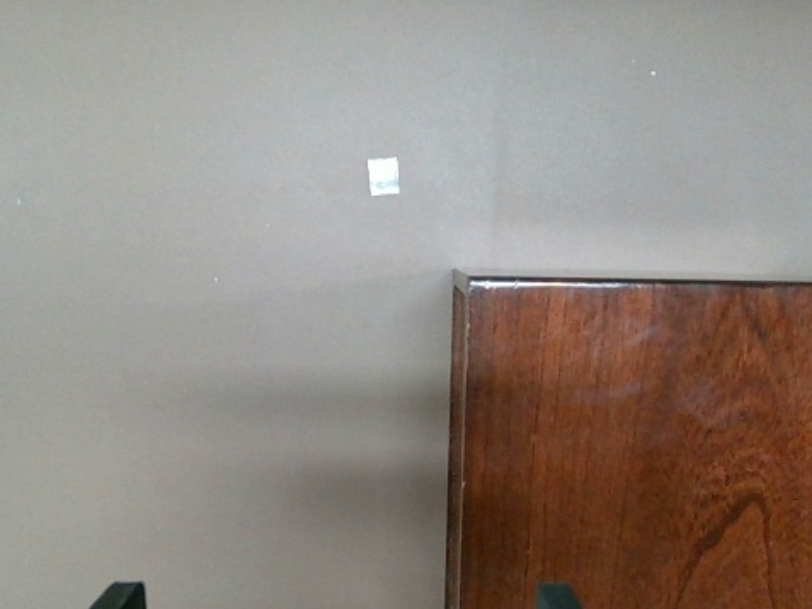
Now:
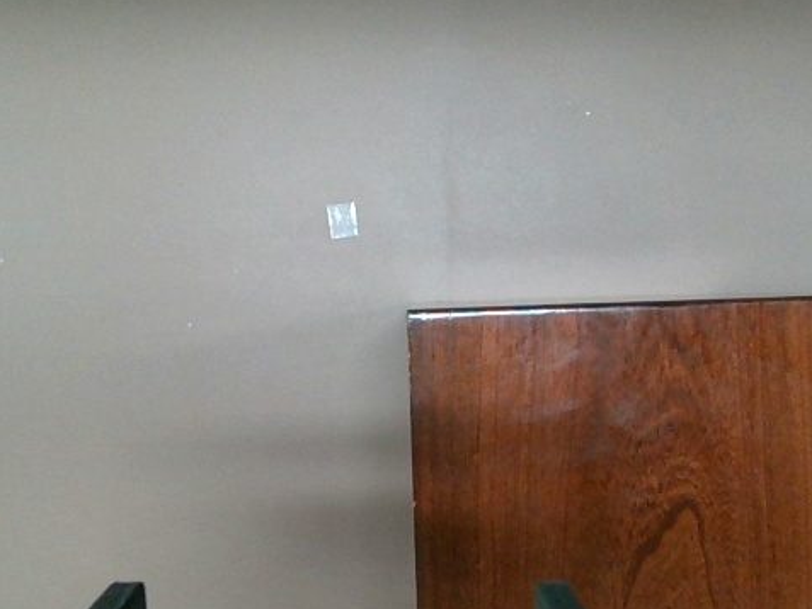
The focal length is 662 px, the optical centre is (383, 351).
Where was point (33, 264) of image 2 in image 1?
[52, 207]
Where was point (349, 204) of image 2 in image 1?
[392, 159]
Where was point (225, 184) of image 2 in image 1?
[260, 131]
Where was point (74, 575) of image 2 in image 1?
[87, 533]
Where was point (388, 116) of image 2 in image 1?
[439, 66]
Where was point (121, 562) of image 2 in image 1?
[131, 523]
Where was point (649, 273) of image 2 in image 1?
[705, 248]
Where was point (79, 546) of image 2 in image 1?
[93, 504]
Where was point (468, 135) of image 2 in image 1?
[524, 91]
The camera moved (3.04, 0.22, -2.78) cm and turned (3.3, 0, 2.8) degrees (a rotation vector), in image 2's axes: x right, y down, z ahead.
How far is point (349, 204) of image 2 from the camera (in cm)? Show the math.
In image 1: (392, 159)
Lens distortion: small
With the camera's turn undone = (392, 159) rotated by (-3.3, 0, -2.8) degrees = (384, 199)
Shift in x = 384 − 349 = 35 px
Pixels from centre = 384 − 383 = 1 px
Depth = (focal length × move right − pixels from centre × move ahead) ÷ shift = (662 × 3.04 − 1 × (-2.78)) ÷ 35 = (2012.48 − (-2.78)) ÷ 35 = 2015.26 ÷ 35 = 57.6 cm
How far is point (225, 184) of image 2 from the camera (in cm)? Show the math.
In image 1: (260, 131)
Lens distortion: small
With the camera's turn undone = (260, 131) rotated by (-3.3, 0, -2.8) degrees = (253, 179)
Shift in x = 253 − 225 = 28 px
Pixels from centre = 253 − 383 = -130 px
Depth = (focal length × move right − pixels from centre × move ahead) ÷ shift = (662 × 3.04 − (-130) × (-2.78)) ÷ 28 = (2012.48 − 361.4) ÷ 28 = 1651.08 ÷ 28 = 59.0 cm
